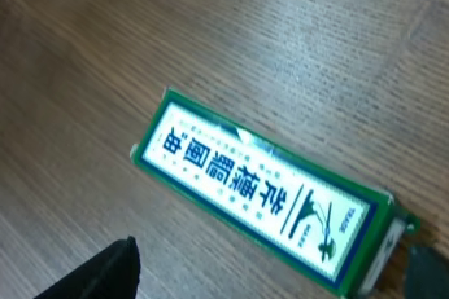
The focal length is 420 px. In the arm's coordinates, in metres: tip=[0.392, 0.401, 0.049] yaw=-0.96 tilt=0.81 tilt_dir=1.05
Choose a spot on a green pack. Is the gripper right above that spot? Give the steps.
Green pack: pixel (264, 192)
Spot straight below the gripper: (313, 254)
Offset right in the image ≈ -0.015 m
Offset up in the image ≈ 0.018 m
Image right, in the arm's axes = (cos(yaw), sin(yaw)) = (cos(-0.96), sin(-0.96)) = (0.574, -0.819)
Image up, in the arm's axes = (-sin(yaw), cos(yaw)) = (0.819, 0.574)
Move = offset right * image right + offset up * image up = -0.015 * (0.574, -0.819) + 0.018 * (0.819, 0.574) = (0.006, 0.023) m
Target = tip + move = (0.392, 0.401) + (0.006, 0.023) = (0.398, 0.424) m
Length of the move = sqrt(0.006^2 + 0.023^2) = 0.024 m
Lined up (within 0.02 m)? 0.024 >= 0.02, so no
